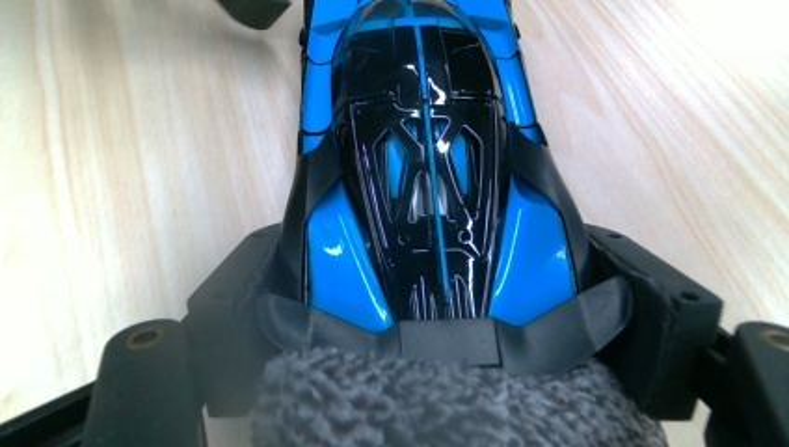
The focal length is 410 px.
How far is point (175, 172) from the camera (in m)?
0.126
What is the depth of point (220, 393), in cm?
6.6
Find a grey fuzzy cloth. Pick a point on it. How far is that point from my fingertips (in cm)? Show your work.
Where the fingertips would meet: pixel (425, 246), depth ~ 11.2 cm
Grey fuzzy cloth: pixel (341, 397), depth ~ 5.7 cm
Forward = object depth - fingertip depth = 5.7 - 11.2 = -5.5 cm
Right of the fingertips ~ -1.6 cm
Down from the fingertips ~ 1.8 cm
Distance = sqrt(forward**2 + right**2 + down**2) = sqrt((-5.5)**2 + (-1.6)**2 + 1.8**2) = 6.0 cm
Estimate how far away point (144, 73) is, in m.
0.143
